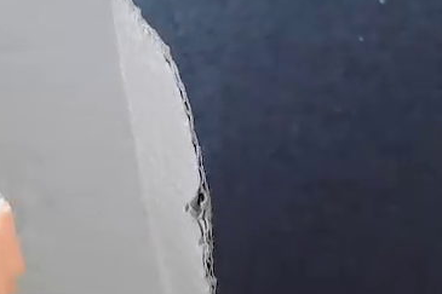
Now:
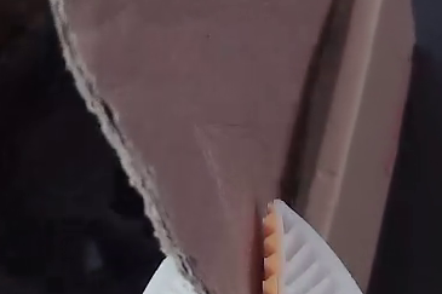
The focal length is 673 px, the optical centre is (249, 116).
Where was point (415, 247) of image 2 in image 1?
out of view
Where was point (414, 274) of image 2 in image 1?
out of view
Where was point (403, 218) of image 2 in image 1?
out of view
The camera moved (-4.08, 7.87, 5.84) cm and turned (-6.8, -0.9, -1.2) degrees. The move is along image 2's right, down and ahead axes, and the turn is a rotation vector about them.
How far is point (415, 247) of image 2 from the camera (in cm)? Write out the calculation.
Match in image 1: out of view, so can't triangulate
Depth: about 21.2 cm
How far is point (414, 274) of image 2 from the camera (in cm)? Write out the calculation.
Match in image 1: out of view, so can't triangulate
Depth: about 21.0 cm
